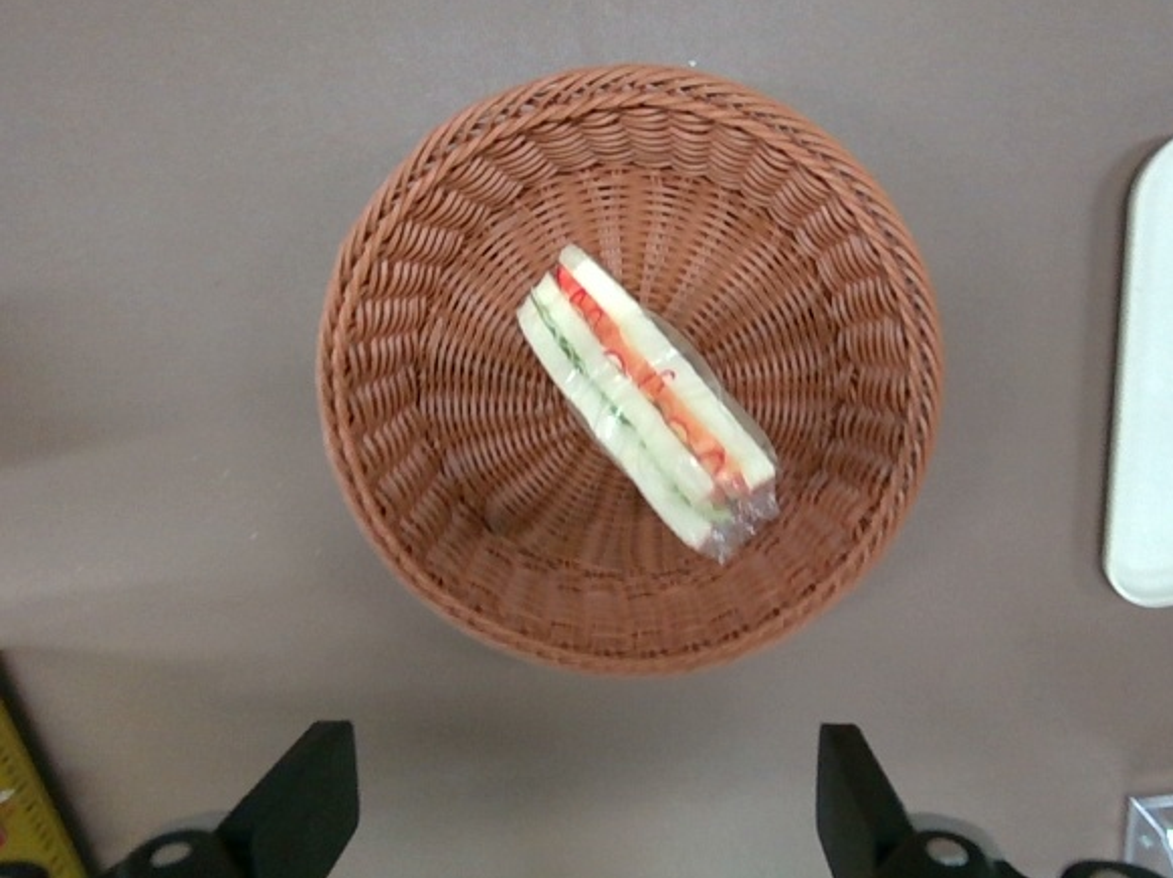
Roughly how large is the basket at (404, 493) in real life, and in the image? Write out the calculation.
Real size ≈ 28.5 cm
Edges: (319, 348), (939, 390)
Apparent size = √((939 − 319)² + (390 − 348)²) = 621 px
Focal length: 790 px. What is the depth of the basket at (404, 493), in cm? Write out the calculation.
Depth = focal length × real size / apparent size = 790 × 28.5 / 621 = 36.3 cm
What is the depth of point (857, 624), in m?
0.47
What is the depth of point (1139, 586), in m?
0.47
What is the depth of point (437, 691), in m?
0.48
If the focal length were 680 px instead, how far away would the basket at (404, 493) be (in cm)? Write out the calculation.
Depth = focal length × real size / apparent size = 680 × 28.5 / 621 = 31.2 cm
